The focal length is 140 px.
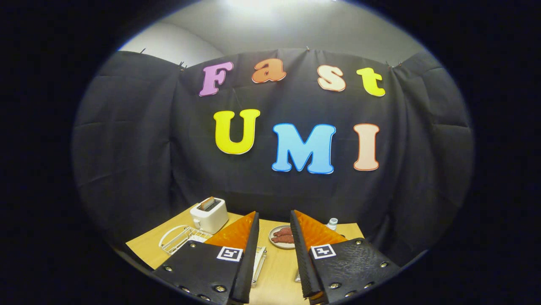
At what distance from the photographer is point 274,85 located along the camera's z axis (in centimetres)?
75.2

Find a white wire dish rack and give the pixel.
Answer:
(182, 239)

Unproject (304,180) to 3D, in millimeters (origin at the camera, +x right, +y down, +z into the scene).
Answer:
(174, 146, 777)

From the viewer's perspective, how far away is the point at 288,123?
76.2 cm

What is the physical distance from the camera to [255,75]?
0.77 metres

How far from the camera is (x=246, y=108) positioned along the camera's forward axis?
801 mm

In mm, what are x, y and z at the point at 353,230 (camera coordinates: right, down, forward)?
(466, 489, 616)

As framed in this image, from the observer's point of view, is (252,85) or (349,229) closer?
(349,229)

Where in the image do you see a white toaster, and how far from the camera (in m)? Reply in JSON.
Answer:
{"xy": [209, 215], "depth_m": 0.577}

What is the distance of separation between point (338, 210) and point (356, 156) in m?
0.39

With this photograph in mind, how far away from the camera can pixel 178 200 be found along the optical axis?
99.8cm

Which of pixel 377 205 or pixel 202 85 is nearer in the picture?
pixel 377 205

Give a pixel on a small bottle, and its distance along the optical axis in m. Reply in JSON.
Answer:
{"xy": [332, 223], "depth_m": 0.493}

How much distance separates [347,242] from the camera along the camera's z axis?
0.06 m

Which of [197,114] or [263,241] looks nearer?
[263,241]

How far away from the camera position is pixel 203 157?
0.89m

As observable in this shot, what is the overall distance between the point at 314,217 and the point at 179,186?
1.10 meters

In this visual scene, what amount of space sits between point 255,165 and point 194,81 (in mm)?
960

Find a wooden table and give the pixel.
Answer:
[277, 271]

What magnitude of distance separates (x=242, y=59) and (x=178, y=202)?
4.911ft

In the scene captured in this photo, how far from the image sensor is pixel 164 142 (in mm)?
873
